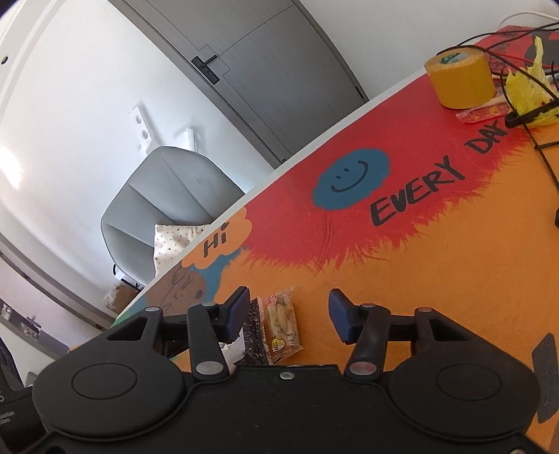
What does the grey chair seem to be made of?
The chair's smooth grey shell looks like plastic.
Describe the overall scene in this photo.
A black gripper is over a colourful painted tabletop with the words "EVERY DAY" and a blue smiley face on it. Small wrapped items lie near the gripper's fingers, and a yellow roll of tape and some black cables are at the far right. A grey chair, white walls and a grey door are visible beyond the table.
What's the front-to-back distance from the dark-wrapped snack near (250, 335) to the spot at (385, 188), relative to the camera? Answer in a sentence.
Behind the dark-wrapped snack near (250, 335), at a greater camera distance, sits the spot at (385, 188), by 4.3 centimetres.
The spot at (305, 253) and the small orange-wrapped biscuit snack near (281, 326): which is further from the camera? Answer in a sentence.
Between the spot at (305, 253) and the small orange-wrapped biscuit snack near (281, 326), the greater distance from the camera belongs to the spot at (305, 253).
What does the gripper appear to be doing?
Reaching for small wrapped items
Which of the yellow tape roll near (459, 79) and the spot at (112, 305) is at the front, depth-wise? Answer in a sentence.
Checking the yellow tape roll near (459, 79) against the spot at (112, 305), the one with less depth is the yellow tape roll near (459, 79).
